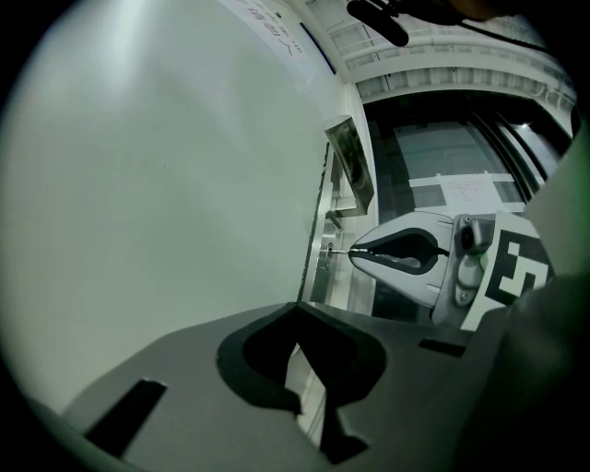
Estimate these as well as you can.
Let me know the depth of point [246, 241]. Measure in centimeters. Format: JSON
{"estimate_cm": 10.0}
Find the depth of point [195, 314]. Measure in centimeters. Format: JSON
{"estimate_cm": 6.7}
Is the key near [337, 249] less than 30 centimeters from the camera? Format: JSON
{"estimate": true}
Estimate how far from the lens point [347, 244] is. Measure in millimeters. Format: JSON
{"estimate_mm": 224}
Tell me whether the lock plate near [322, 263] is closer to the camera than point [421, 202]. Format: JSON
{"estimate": true}
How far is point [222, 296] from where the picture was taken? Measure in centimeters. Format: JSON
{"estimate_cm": 8.3}
